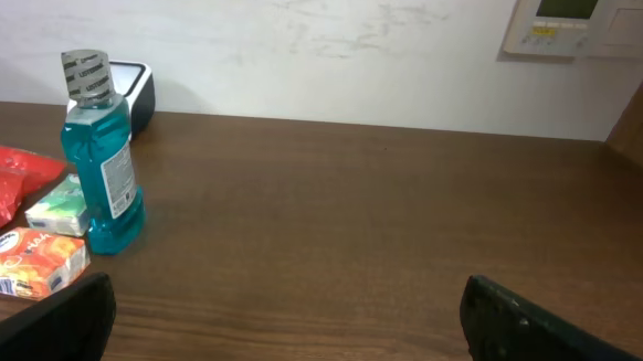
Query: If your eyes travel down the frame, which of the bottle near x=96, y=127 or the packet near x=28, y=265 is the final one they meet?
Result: the packet
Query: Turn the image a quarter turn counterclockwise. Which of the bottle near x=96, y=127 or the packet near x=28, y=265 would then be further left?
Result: the bottle
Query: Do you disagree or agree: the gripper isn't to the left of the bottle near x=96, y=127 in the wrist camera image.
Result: agree
